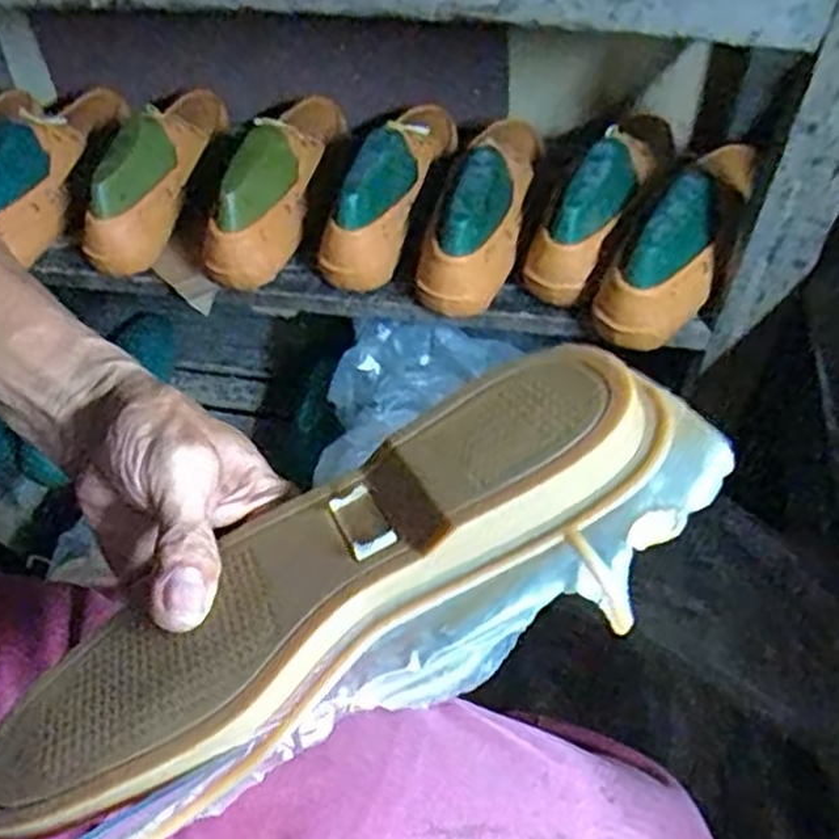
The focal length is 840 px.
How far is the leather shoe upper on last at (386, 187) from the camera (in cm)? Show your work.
Edges: (429, 104), (339, 289)
Actual size ~ 20.6 cm
Size in the image = sqrt((429 - 339)**2 + (289 - 104)**2) = 206 px
Depth = focal length * actual size / size in the image = 840 * 20.6 / 206 = 84.0 cm
